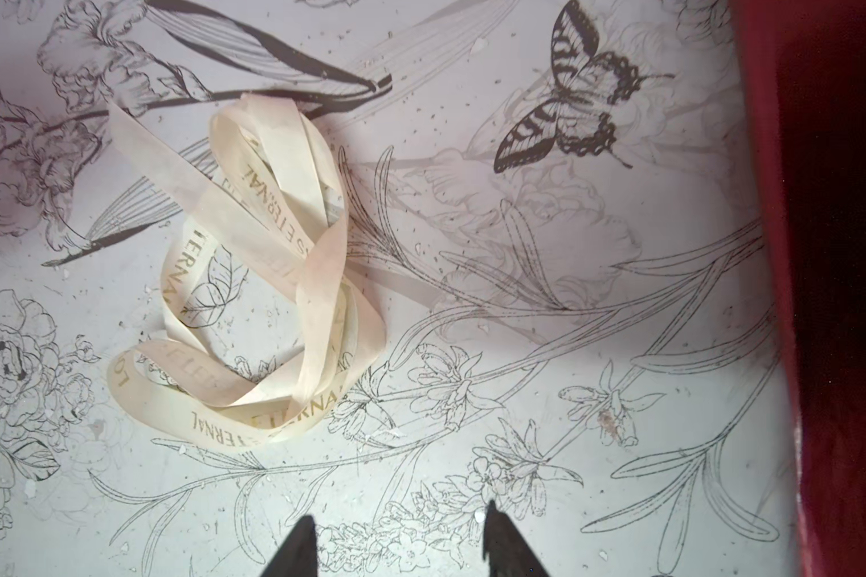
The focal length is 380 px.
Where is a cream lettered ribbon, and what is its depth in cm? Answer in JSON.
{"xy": [276, 211], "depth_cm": 23.6}
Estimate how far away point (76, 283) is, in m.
0.269
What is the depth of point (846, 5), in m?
0.151
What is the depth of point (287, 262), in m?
0.233
